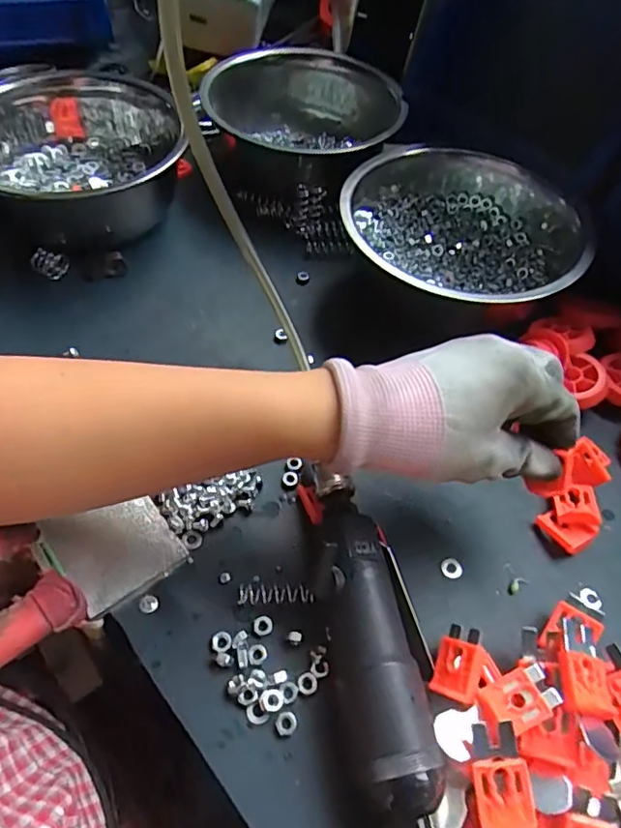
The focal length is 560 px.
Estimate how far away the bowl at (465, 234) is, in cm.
42.1
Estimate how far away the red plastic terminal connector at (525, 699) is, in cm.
27.4
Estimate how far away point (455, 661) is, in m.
0.28
